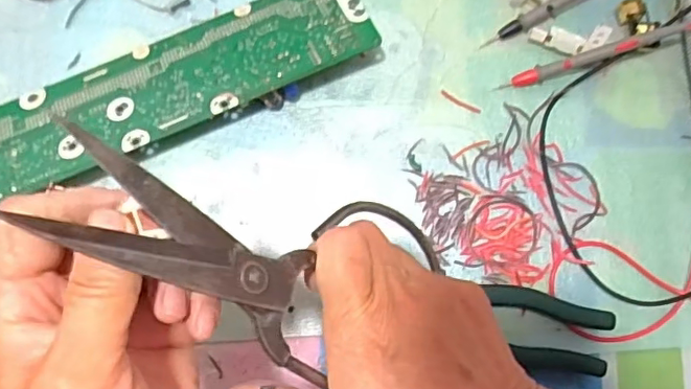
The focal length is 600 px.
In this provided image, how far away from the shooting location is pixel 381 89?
45.7 cm

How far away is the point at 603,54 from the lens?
0.441 meters

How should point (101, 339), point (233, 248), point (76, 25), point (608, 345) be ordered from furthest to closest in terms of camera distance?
point (76, 25)
point (608, 345)
point (233, 248)
point (101, 339)

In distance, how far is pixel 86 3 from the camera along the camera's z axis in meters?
0.472

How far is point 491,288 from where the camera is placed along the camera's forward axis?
431 millimetres

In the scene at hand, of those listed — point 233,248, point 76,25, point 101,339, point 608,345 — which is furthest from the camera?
point 76,25

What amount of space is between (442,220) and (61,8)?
1.097ft

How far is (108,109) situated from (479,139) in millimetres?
273

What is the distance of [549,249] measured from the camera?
0.435 meters

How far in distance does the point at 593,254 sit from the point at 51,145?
1.308 feet

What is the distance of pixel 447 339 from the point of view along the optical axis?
0.239 metres

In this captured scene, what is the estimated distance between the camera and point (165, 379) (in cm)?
22.9

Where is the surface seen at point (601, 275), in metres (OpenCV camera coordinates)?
(0.189, 0.060, 0.434)

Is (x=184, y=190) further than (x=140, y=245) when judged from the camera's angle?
Yes

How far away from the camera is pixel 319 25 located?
44.3cm

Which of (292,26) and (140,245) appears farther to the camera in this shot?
(292,26)

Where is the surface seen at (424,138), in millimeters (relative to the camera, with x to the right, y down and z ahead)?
(60, -41, 450)

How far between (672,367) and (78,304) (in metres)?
0.411

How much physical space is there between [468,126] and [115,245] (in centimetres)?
31.5

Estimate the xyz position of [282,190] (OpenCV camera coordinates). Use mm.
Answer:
(-47, -2, 448)

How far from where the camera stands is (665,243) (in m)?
0.438

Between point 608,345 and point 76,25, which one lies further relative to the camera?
point 76,25

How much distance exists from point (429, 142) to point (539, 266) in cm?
12.2
